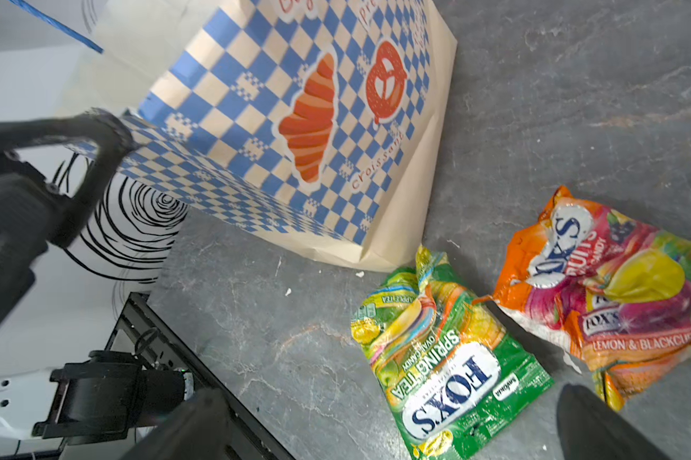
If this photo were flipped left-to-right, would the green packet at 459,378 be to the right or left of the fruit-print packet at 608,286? right
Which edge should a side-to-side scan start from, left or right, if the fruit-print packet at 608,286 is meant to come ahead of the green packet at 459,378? right
